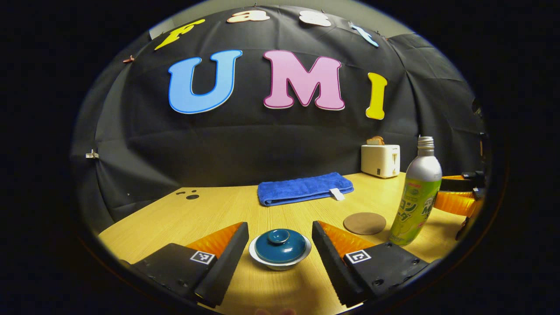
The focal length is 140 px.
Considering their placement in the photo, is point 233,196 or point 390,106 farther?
point 390,106

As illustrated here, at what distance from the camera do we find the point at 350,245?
0.08 metres

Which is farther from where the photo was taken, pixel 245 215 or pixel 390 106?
pixel 390 106

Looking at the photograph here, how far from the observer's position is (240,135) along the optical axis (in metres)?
0.49

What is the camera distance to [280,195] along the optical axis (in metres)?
0.39

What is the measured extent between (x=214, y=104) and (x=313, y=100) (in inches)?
14.88

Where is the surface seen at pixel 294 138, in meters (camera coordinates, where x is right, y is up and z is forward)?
(0.057, 0.100, 0.527)

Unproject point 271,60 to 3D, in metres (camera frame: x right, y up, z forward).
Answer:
(-0.034, 0.470, 0.426)

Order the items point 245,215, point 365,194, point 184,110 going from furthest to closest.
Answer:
point 184,110 > point 365,194 > point 245,215

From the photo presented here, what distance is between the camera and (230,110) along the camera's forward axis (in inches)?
18.10

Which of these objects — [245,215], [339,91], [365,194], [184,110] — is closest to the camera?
[245,215]

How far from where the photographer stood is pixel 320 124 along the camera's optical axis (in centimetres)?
52.4

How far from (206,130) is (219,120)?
2.51 inches

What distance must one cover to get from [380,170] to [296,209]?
0.43 meters

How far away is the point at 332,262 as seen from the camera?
0.07 metres

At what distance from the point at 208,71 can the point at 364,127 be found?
0.73 meters

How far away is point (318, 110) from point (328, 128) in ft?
0.32

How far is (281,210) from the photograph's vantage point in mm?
337

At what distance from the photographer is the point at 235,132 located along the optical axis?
0.49 metres

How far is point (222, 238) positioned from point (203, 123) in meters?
0.49

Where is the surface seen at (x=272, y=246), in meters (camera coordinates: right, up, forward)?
(-0.007, -0.099, 0.121)

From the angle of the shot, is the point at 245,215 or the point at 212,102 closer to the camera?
the point at 245,215

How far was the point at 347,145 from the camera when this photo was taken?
567 millimetres
